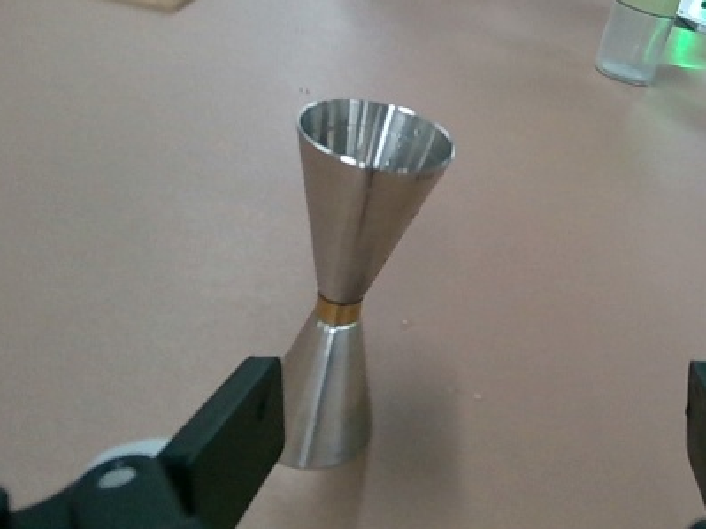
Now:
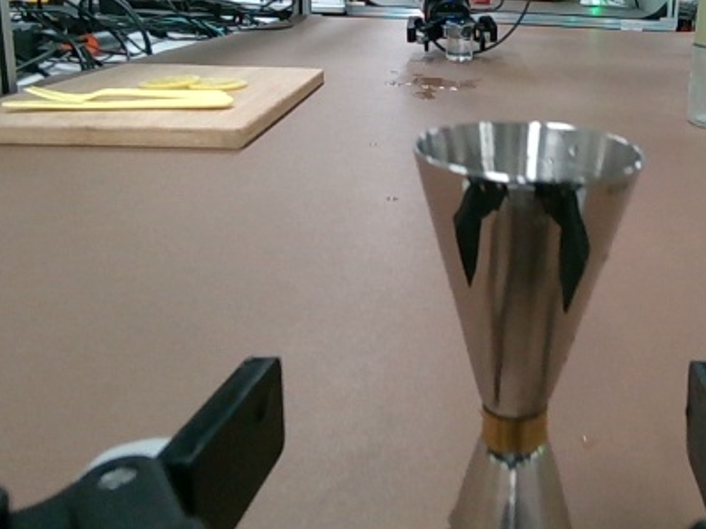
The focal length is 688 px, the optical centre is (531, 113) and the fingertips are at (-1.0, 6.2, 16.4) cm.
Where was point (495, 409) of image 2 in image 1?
[326, 295]
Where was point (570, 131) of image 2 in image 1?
[414, 117]
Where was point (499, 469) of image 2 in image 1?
[322, 333]
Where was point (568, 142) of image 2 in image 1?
[412, 125]
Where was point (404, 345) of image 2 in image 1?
[284, 226]
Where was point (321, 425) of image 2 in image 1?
[205, 276]
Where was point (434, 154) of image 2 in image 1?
[309, 125]
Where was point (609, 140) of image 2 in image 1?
[438, 133]
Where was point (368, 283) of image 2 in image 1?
[267, 167]
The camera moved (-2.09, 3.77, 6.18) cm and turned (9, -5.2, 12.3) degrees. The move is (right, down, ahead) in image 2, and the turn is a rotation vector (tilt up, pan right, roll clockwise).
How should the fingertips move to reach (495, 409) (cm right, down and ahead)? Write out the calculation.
Same point in image 1: (326, 295)
Lens distortion: small
Without the rotation = (326, 295) rotated by (-9, 5.2, -12.3) degrees = (438, 446)
Parallax in x = 438 - 495 = -57 px
Pixels from centre = 438 - 531 = -93 px
Depth = (focal length * move right - pixels from centre * move ahead) / parallax = (688 * (-2.09) - (-93) * 6.18) / (-57) = (-1437.92 - (-574.74)) / (-57) = -863.18 / (-57) = 15.1 cm
Right of the camera = (x - centre x) * depth / focal length = (495 - 531) * 15.1 / 688 = -0.8 cm
Down from the camera = (y - centre y) * depth / focal length = (409 - 113) * 15.1 / 688 = 6.5 cm
Offset = (right, down, depth) - fingertips = (-0.8, 6.5, 15.1) - (-1.0, 6.2, 16.4) = (0.2, 0.3, -1.3) cm
Between the fingers? yes
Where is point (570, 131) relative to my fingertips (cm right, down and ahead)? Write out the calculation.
Same point in image 1: (414, 117)
Lens distortion: small
Without the rotation = (414, 117) rotated by (-9, 5.2, -12.3) degrees = (491, 243)
Parallax in y = 243 - 131 = 112 px
Pixels from centre = 243 - 113 = 130 px
Depth = (focal length * move down - pixels from centre * move ahead) / parallax = (688 * 3.77 - 130 * 6.18) / 112 = (2593.76 - 803.4) / 112 = 1790.36 / 112 = 16.0 cm
Right of the camera = (x - centre x) * depth / focal length = (570 - 531) * 16.0 / 688 = 0.9 cm
Down from the camera = (y - centre y) * depth / focal length = (131 - 113) * 16.0 / 688 = 0.4 cm
Offset = (right, down, depth) - fingertips = (0.9, 0.4, 16.0) - (-1.0, 6.2, 16.4) = (1.9, -5.8, -0.4) cm
Between the fingers? no
